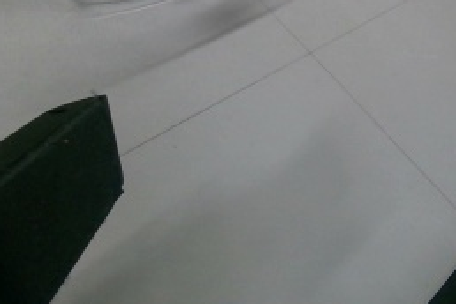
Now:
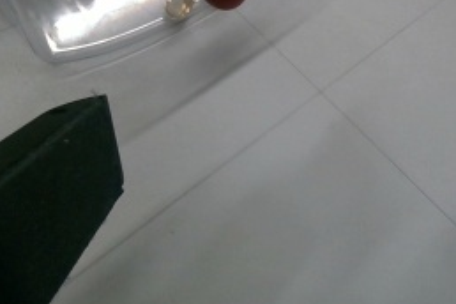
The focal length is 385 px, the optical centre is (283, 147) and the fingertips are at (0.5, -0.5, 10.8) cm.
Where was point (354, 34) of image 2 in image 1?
[343, 11]
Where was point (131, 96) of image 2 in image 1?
[146, 38]
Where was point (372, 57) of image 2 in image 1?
[357, 31]
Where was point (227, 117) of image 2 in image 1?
[227, 64]
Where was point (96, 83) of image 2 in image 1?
[116, 26]
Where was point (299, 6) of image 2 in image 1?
out of view
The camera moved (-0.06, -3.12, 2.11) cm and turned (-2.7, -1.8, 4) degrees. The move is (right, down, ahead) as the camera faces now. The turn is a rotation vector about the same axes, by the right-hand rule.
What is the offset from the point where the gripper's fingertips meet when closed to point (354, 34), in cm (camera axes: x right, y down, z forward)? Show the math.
Match in image 1: (343, 11)
Lens distortion: small
Corrected for the turn = (343, 11) rotated by (2.7, 1.8, -4) degrees = (346, -15)
Disparity in y = -15 - 34 = -49 px
Pixels from centre = -15 - 147 = -162 px
Depth = (focal length * move down - pixels from centre * move ahead) / disparity = (385 * (-3.12) - (-162) * 2.11) / (-49) = (-1201.2 - (-341.82)) / (-49) = -859.38 / (-49) = 17.5 cm
Right of the camera = (x - centre x) * depth / focal length = (354 - 283) * 17.5 / 385 = 3.2 cm
Down from the camera = (y - centre y) * depth / focal length = (34 - 147) * 17.5 / 385 = -5.1 cm
Offset = (right, down, depth) - fingertips = (3.2, -5.1, 17.5) - (0.5, -0.5, 10.8) = (2.7, -4.6, 6.7) cm
Would the fingertips close on that exact spot? no
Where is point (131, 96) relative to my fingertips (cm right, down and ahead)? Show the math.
Match in image 1: (146, 38)
Lens distortion: small
Corrected for the turn = (146, 38) rotated by (2.7, 1.8, -4) degrees = (150, 29)
Disparity in y = 29 - 96 = -67 px
Pixels from centre = 29 - 147 = -118 px
Depth = (focal length * move down - pixels from centre * move ahead) / disparity = (385 * (-3.12) - (-118) * 2.11) / (-67) = (-1201.2 - (-248.98)) / (-67) = -952.22 / (-67) = 14.2 cm
Right of the camera = (x - centre x) * depth / focal length = (131 - 283) * 14.2 / 385 = -5.6 cm
Down from the camera = (y - centre y) * depth / focal length = (96 - 147) * 14.2 / 385 = -1.9 cm
Offset = (right, down, depth) - fingertips = (-5.6, -1.9, 14.2) - (0.5, -0.5, 10.8) = (-6.1, -1.4, 3.4) cm
Would the fingertips close on that exact spot? no
